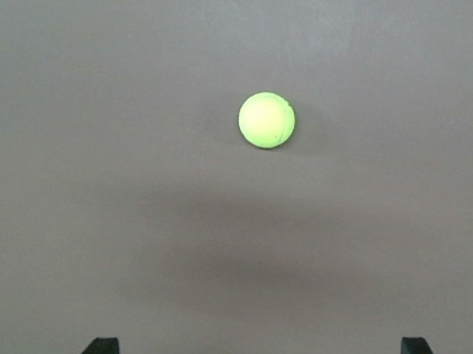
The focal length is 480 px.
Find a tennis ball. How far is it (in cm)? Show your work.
Location: (267, 118)
Edges: (239, 120), (294, 120)
Apparent span = 294 − 239 = 55 px
Real span ≈ 6.5 cm
Depth = focal length × real span / apparent span = 480 × 6.5 / 55 = 56.7 cm
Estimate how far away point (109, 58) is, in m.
0.584
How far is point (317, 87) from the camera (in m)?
0.586
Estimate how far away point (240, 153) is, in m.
0.600
